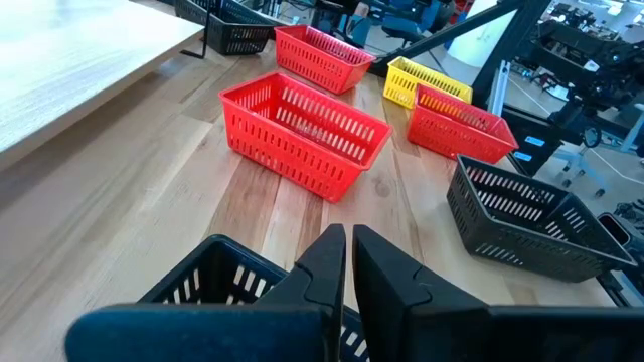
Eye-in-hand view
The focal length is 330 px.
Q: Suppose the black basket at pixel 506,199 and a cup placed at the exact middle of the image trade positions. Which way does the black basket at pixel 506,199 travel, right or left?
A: left
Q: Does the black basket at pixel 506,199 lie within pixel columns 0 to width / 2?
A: no
